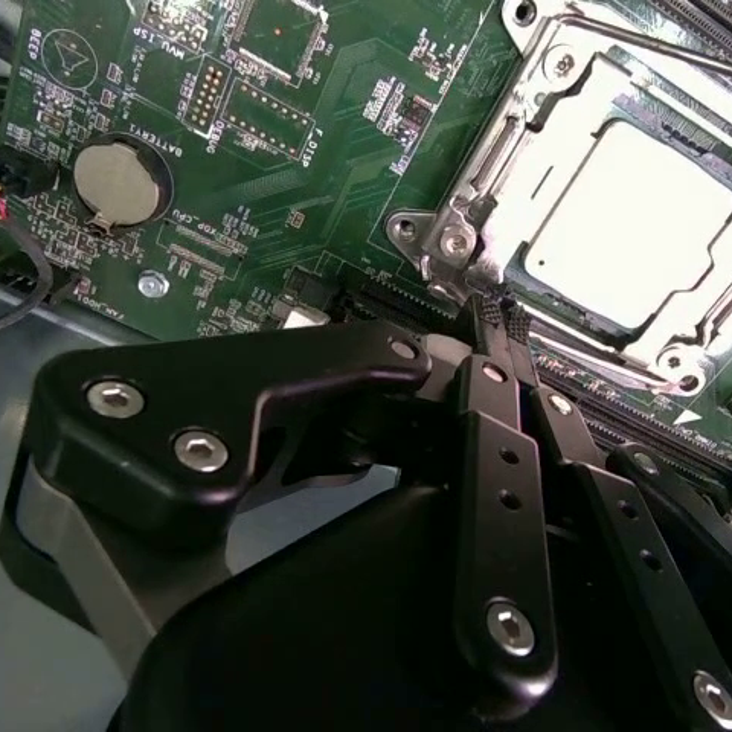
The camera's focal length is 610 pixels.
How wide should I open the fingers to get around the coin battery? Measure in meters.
0.023

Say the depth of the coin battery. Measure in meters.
0.143

